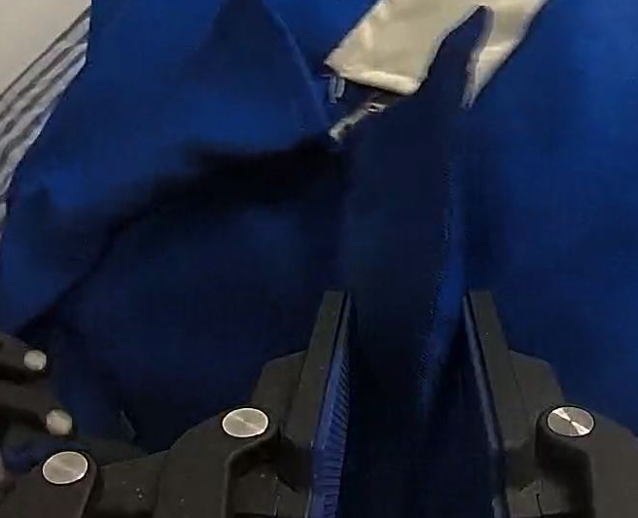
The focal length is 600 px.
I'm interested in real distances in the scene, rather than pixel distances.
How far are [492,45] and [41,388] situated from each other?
0.169m

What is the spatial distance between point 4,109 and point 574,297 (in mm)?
444

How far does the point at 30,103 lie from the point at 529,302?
0.395 metres

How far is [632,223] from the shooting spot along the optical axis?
13.7 cm

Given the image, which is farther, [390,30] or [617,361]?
[390,30]

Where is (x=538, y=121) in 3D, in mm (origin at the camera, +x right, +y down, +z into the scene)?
(63, -39, 162)

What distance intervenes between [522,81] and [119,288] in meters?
0.143

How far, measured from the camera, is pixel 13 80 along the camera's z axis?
443mm

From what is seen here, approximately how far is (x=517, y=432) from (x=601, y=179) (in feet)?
0.317

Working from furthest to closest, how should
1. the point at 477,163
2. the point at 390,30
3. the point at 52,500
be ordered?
the point at 390,30 > the point at 477,163 > the point at 52,500

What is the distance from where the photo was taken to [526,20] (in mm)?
183

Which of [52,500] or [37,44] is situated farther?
[37,44]

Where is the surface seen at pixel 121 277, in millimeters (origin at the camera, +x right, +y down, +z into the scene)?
(-64, 8, 188)

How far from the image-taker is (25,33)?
16.84 inches

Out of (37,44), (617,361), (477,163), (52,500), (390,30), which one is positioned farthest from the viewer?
(37,44)

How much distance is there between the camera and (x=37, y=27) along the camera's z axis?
43.1 cm

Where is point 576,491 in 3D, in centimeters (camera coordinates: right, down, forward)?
(3.0, 3.0, 6.5)

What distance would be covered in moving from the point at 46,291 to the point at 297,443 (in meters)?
0.156

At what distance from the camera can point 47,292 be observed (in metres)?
0.199

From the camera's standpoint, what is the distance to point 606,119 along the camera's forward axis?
5.97 inches

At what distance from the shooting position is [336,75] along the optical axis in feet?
0.670

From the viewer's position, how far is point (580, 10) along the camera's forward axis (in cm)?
17.4

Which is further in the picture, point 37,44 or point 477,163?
point 37,44
